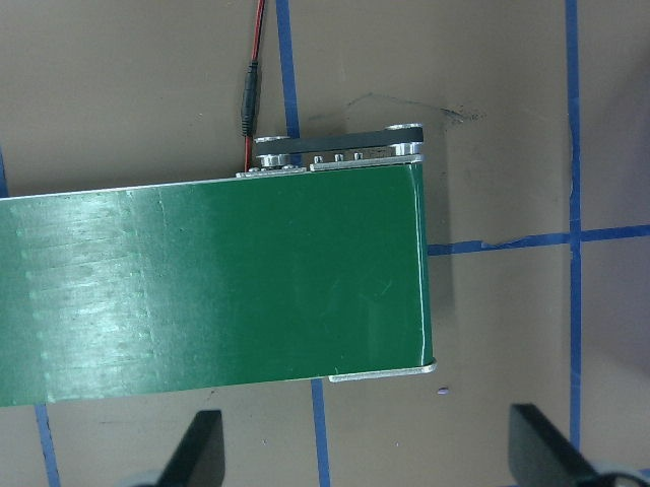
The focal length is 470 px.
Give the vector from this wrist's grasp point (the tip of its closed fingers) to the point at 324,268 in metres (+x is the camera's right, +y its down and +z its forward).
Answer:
(-0.016, -0.040, 0.184)

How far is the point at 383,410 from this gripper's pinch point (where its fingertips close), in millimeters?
290

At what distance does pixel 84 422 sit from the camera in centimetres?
41.6

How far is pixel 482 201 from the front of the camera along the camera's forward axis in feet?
1.339

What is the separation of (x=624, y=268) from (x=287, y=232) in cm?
31.0

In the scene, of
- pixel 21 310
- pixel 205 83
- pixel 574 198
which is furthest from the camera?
pixel 574 198

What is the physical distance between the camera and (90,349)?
343 millimetres

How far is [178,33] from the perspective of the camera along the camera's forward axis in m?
0.375

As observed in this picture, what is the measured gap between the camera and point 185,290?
341 mm

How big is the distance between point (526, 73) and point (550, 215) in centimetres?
12.4

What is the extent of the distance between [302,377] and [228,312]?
0.074m

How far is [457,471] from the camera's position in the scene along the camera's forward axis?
443 mm

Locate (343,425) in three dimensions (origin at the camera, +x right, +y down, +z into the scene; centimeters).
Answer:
(1.2, 17.0, 43.0)

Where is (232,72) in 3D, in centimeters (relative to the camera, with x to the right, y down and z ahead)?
(-8.1, -13.7, 38.1)

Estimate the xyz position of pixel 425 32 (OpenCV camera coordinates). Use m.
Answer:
(0.077, -0.171, 0.385)

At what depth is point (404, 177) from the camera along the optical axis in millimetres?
336

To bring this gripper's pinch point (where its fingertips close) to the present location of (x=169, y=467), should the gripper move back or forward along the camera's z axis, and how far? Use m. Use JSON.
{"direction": "back", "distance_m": 0.048}

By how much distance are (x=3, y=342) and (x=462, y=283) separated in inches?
14.37

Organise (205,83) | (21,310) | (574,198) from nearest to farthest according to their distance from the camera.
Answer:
(21,310) < (205,83) < (574,198)

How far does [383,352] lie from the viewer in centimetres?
35.2

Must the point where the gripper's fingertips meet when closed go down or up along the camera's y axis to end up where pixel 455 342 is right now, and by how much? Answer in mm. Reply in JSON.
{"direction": "down", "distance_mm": 32}

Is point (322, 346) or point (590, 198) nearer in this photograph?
point (322, 346)

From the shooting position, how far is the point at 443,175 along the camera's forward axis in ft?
1.322

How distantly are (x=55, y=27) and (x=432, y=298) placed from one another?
0.382 metres

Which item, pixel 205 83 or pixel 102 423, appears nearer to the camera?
pixel 205 83

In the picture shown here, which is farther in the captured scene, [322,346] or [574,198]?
[574,198]

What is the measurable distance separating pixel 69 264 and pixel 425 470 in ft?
1.169
